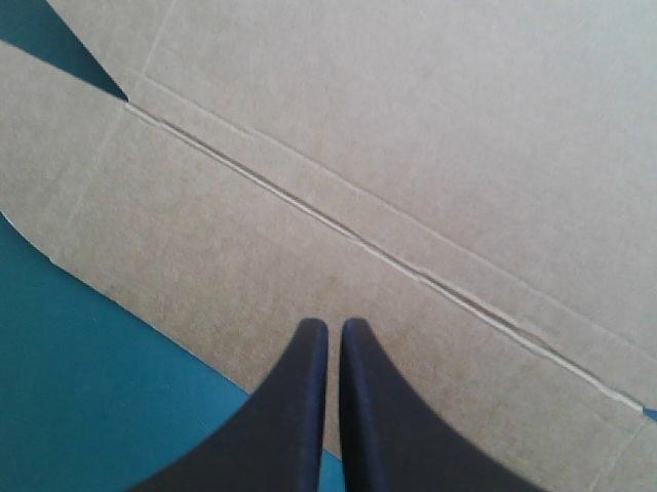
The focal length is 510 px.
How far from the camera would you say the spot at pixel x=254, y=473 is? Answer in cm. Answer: Seen from the camera, the spot at pixel x=254, y=473 lies at a depth of 6.2 cm.
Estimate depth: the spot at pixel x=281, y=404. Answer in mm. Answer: From where the picture was taken, the spot at pixel x=281, y=404 is about 81 mm away.
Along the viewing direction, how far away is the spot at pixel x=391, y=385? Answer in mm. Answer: The camera is separated from the spot at pixel x=391, y=385 by 89 mm.
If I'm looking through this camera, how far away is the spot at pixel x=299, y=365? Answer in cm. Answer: The distance between the lens and the spot at pixel x=299, y=365 is 9.4 cm.
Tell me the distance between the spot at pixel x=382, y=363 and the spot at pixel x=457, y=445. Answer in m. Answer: As the crow flies, the spot at pixel x=382, y=363 to the spot at pixel x=457, y=445 is 0.027 m.
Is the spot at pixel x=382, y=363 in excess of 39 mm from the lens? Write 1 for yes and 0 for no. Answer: 1
